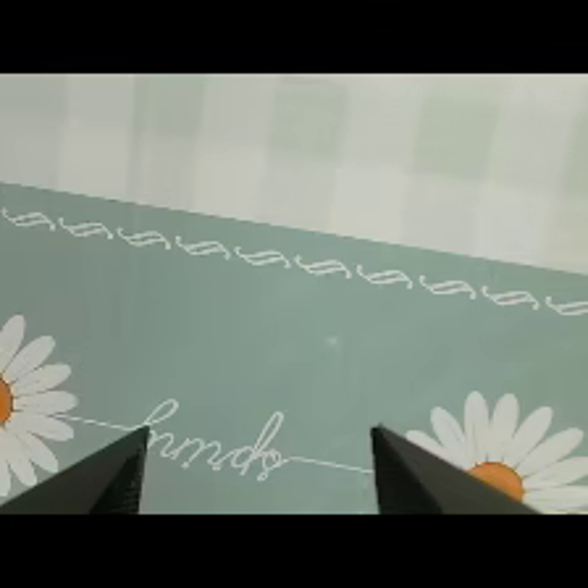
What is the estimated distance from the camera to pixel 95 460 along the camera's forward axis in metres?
0.162

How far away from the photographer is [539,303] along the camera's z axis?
334mm

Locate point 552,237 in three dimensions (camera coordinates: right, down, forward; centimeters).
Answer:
(16.1, -4.9, 32.7)

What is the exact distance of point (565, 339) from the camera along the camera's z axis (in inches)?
13.22

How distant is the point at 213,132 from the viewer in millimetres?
336

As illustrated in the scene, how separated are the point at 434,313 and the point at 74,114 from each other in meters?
0.233

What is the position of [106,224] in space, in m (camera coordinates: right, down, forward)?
(-0.087, -0.060, 0.351)

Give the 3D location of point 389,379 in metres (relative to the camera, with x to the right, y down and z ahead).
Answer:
(0.078, 0.030, 0.350)

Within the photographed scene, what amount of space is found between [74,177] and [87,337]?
0.094 metres

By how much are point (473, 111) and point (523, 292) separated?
0.334 feet

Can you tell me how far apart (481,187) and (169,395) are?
213mm

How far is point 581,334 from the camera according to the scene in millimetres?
334

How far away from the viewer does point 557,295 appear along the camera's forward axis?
1.090ft

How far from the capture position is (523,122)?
318 mm

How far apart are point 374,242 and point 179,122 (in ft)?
0.420

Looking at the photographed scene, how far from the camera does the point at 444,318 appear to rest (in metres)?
0.341

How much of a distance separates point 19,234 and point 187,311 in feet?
0.359

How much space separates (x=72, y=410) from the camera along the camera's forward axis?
371 millimetres
